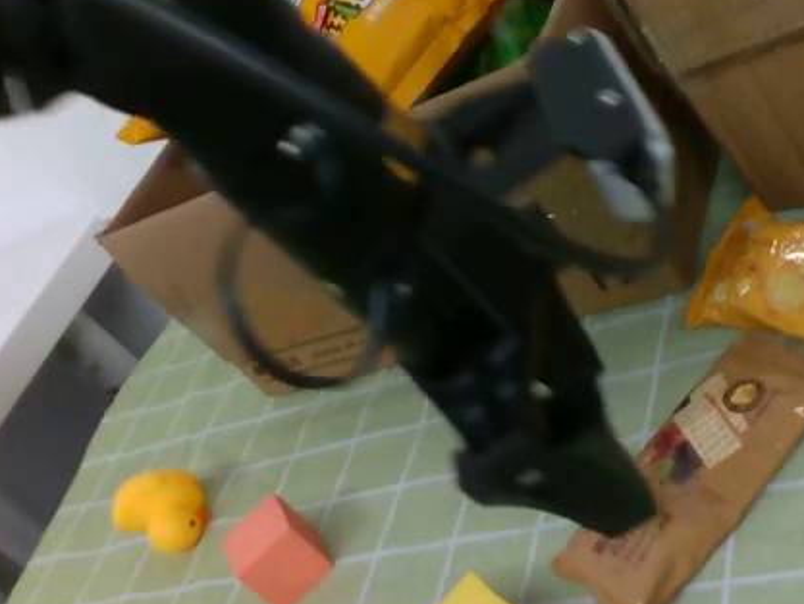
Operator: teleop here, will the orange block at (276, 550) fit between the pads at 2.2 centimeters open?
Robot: No
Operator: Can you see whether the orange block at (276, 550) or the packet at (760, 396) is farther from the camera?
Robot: The orange block
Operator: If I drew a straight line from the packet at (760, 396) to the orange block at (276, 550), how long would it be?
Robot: About 25.0 centimeters
